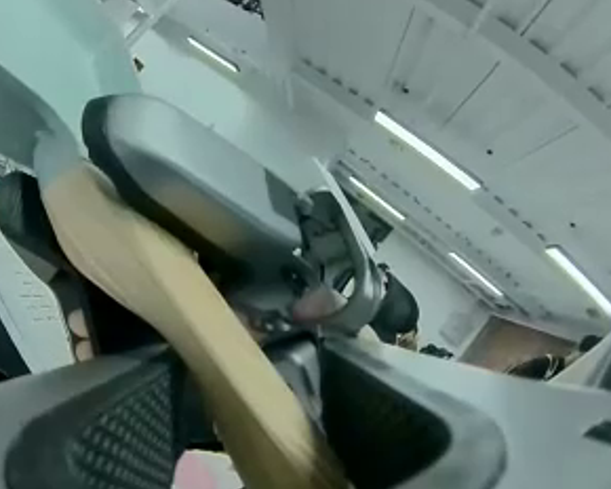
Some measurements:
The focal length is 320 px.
- the depth at the spot at pixel (x=424, y=22) (m)?
- 2.00 m
- Is the spot at pixel (x=106, y=222) more in the foreground than the spot at pixel (x=323, y=32)?
- yes
- Is the spot at pixel (x=249, y=230) or the spot at pixel (x=350, y=98) the nearer one?
- the spot at pixel (x=249, y=230)
- What's the camera's distance to the spot at pixel (x=424, y=340) (m)?
- 5.78 m
- Length of the straight line joining the spot at pixel (x=323, y=32) and the spot at pixel (x=106, y=222) (m)?
- 3.54 m
- What distance is the spot at pixel (x=384, y=74) from the camera at (m)?
- 2.93 m
- Could you work out the distance between the spot at pixel (x=424, y=22) and the spot at pixel (x=350, y=98) (m)?
- 1.67 m
